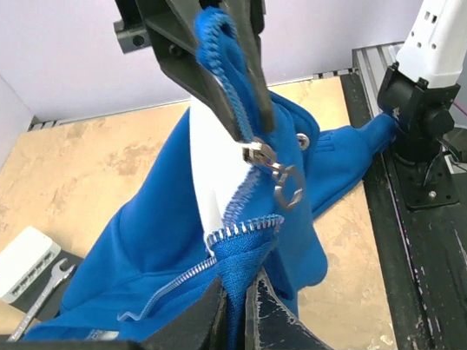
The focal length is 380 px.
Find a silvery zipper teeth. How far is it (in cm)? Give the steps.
Pixel: (269, 221)
Edge pixels: (206, 240), (283, 219)
Apparent size = sqrt((283 - 206)^2 + (240 - 219)^2) = 80 px
True size: about 2.8 cm
Distance from the camera = focal length * true size / apparent size = 380 * 2.8 / 80 = 13.3 cm
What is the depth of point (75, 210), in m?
0.653
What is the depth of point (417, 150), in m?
0.516
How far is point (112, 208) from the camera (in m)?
0.636
